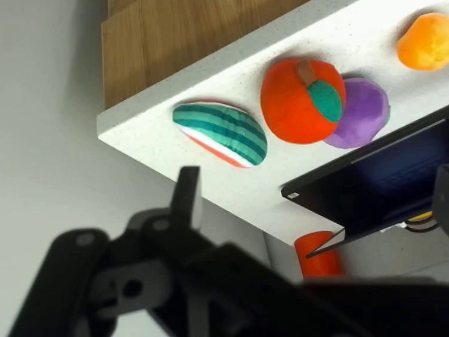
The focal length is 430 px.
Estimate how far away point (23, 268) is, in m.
0.404
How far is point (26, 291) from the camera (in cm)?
39.8
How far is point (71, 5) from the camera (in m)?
0.667
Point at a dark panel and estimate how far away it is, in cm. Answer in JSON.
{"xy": [401, 153], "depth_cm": 57.8}
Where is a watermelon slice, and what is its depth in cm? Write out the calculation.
Pixel: (224, 132)
Endpoints: (182, 103), (266, 155)
Apparent size = √((266 − 182)² + (155 − 103)²) = 99 px
Real size ≈ 10.7 cm
Depth = focal length × real size / apparent size = 430 × 10.7 / 99 = 46.5 cm
